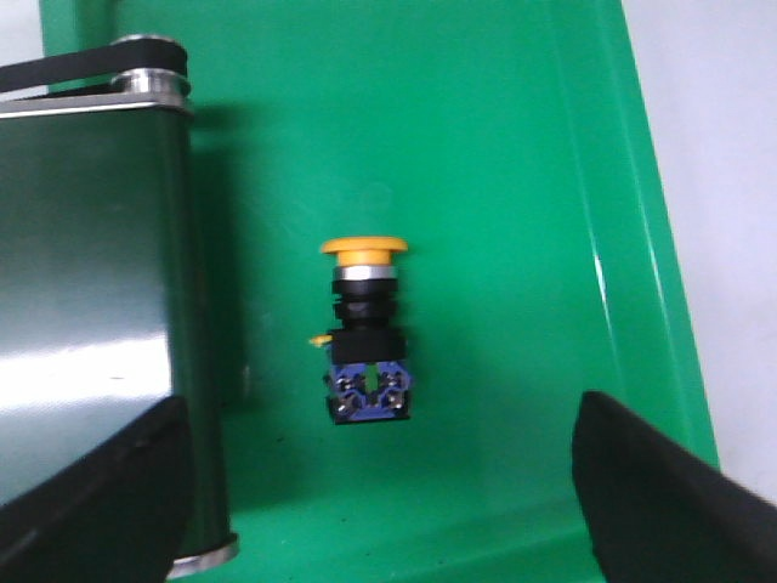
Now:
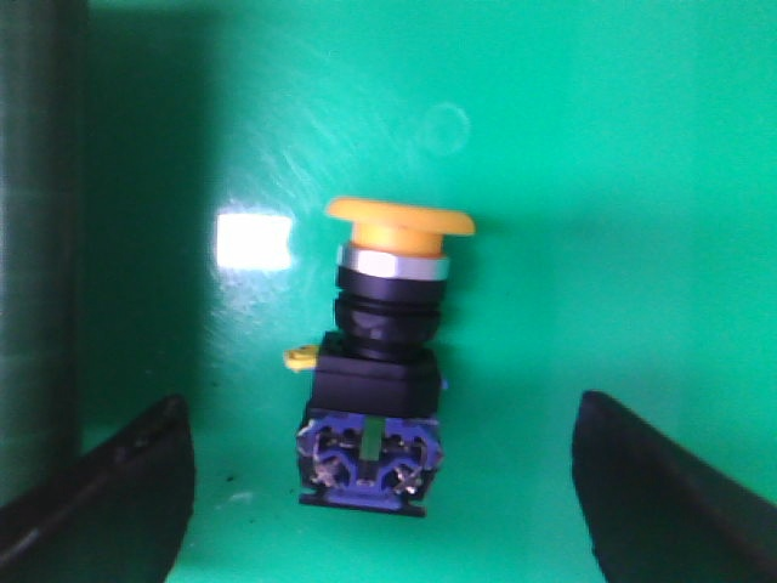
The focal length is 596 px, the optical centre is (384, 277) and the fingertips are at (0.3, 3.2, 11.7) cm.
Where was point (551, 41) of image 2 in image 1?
[430, 139]
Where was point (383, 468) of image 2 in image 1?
[380, 394]
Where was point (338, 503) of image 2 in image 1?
[358, 420]
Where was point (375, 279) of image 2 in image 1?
[358, 282]
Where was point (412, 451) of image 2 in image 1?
[395, 381]
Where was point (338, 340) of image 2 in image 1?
[338, 328]
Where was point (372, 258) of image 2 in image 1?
[353, 270]
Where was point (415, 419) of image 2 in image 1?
[394, 360]
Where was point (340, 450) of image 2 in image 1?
[354, 388]
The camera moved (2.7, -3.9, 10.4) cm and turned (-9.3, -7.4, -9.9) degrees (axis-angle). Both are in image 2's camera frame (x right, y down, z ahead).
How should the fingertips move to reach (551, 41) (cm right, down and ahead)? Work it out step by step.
Same point in image 1: (430, 139)
Lens distortion: small
With the camera's turn undone = (430, 139) rotated by (9.3, 7.4, 9.9) degrees = (547, 46)
Parallax in y = 46 - 41 = 5 px, too small to triangulate
Depth by eye ~ 18.1 cm
Right of the camera = (x - centre x) * depth / focal length = (551 - 384) * 18.1 / 596 = 5.1 cm
Down from the camera = (y - centre y) * depth / focal length = (41 - 277) * 18.1 / 596 = -7.2 cm
Offset = (right, down, depth) - fingertips = (5.1, -7.2, 18.1) - (0.3, 3.2, 11.7) = (4.8, -10.4, 6.4) cm
Between the fingers? no
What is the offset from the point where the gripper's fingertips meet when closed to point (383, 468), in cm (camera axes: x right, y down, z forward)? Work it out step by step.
Same point in image 1: (380, 394)
Lens distortion: small
With the camera's turn undone = (380, 394) rotated by (9.3, 7.4, 9.9) degrees = (445, 301)
Parallax in y = 301 - 468 = -167 px
Pixels from centre = 301 - 277 = 24 px
Depth = (focal length * move down - pixels from centre * move ahead) / parallax = (596 * (-3.9) - 24 * 10.4) / (-167) = (-2324.4 - 249.6) / (-167) = -2574 / (-167) = 15.4 cm
Right of the camera = (x - centre x) * depth / focal length = (383 - 384) * 15.4 / 596 = 0.0 cm
Down from the camera = (y - centre y) * depth / focal length = (468 - 277) * 15.4 / 596 = 4.9 cm
Offset = (right, down, depth) - fingertips = (0.0, 4.9, 15.4) - (0.3, 3.2, 11.7) = (-0.3, 1.7, 3.7) cm
Between the fingers? no
